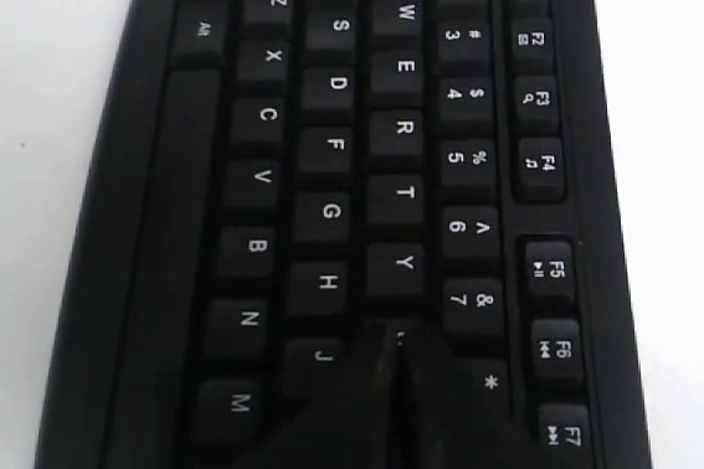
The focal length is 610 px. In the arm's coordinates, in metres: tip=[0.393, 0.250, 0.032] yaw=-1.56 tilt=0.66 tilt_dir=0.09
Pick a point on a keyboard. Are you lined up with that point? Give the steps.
Keyboard: at (333, 140)
Where the gripper would land if lowered vertically: (402, 400)
Offset right in the picture: about -0.019 m
Offset up in the picture: about 0.067 m
Picture right, in the arm's axes = (cos(yaw), sin(yaw)) = (cos(-1.56), sin(-1.56)) = (0.011, -1.000)
Picture up, in the arm's axes = (-sin(yaw), cos(yaw)) = (1.000, 0.011)
Move = offset right * picture right + offset up * picture up = -0.019 * (0.011, -1.000) + 0.067 * (1.000, 0.011) = (0.067, 0.020) m
Target = tip + move = (0.393, 0.250) + (0.067, 0.020) = (0.460, 0.270) m
Length of the move = sqrt(0.067^2 + 0.020^2) = 0.070 m
Lined up (within 0.02 m)? 0.070 >= 0.02, so no
